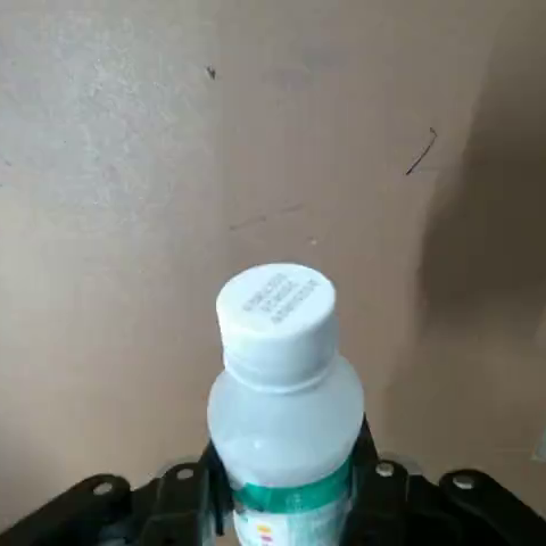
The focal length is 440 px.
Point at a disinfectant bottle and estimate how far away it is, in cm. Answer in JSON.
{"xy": [287, 397], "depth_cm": 10.4}
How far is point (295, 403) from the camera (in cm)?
10.5
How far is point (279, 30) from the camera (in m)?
0.154
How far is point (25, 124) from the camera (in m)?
0.190
